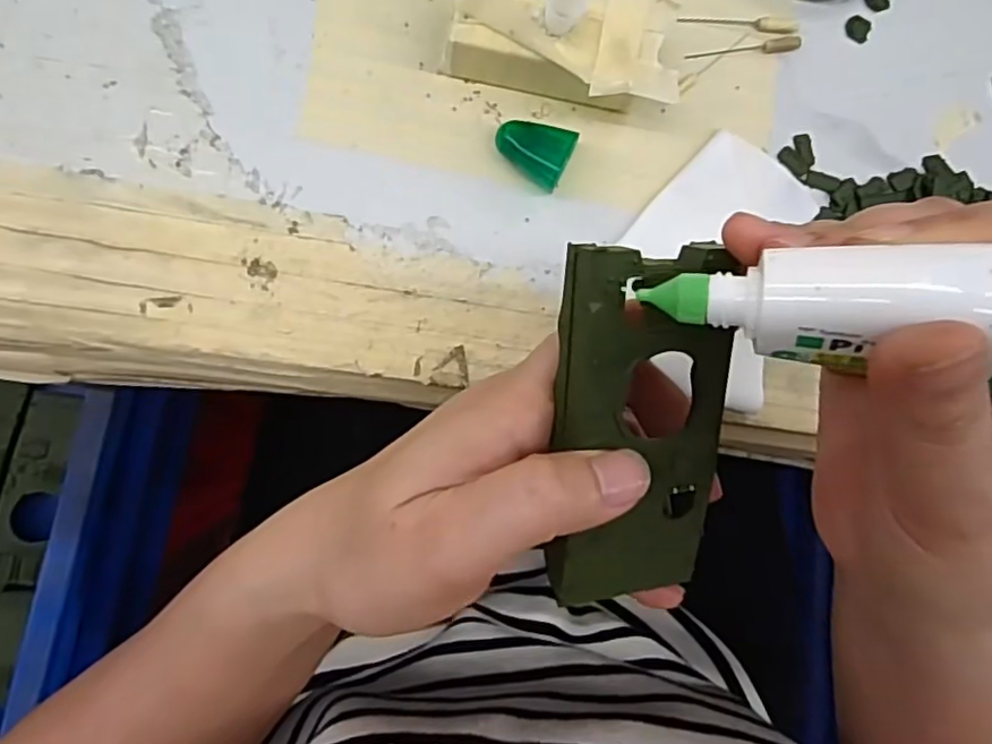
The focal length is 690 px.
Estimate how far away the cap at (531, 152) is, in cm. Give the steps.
Edge pixels: (496, 130), (567, 164)
Physical span ≈ 3.1 cm
Span in pixels = √((567 - 496)² + (164 - 130)²) = 79 px
Distance from the camera = focal length · physical span / span in pixels = 690 · 3.1 / 79 = 27.1 cm
